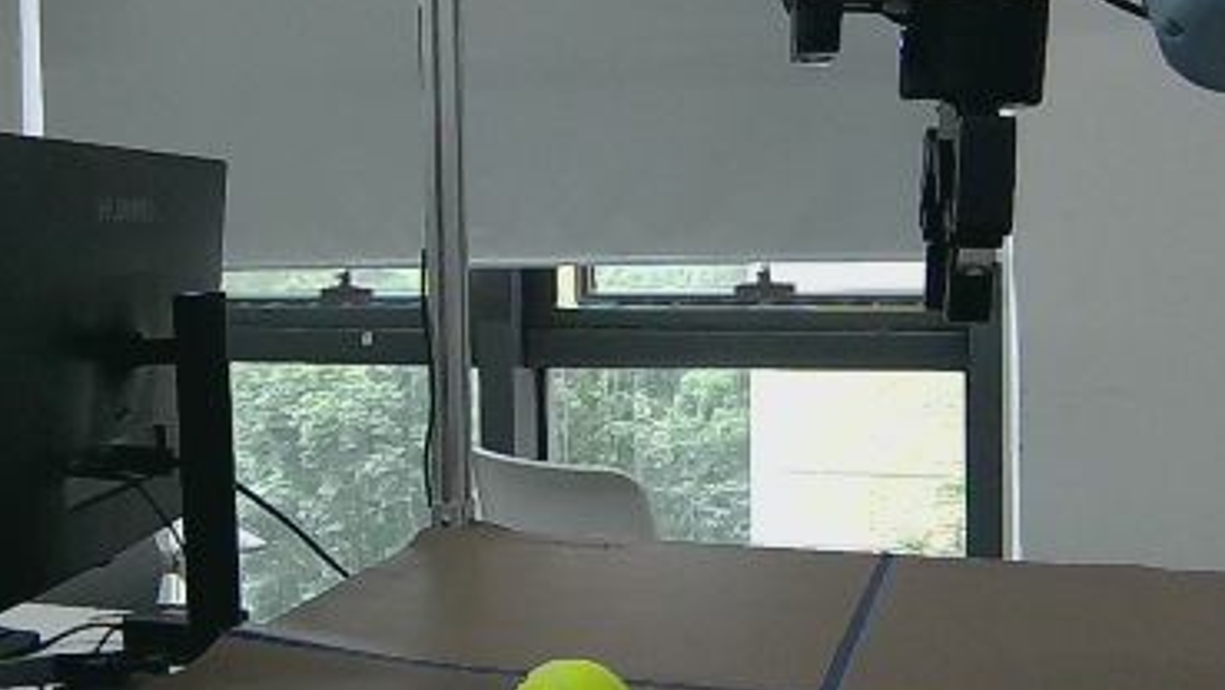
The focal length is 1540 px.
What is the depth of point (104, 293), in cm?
114.9
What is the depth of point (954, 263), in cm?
76.1
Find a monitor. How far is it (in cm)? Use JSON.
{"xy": [64, 323], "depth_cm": 109.0}
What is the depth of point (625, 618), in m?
1.083
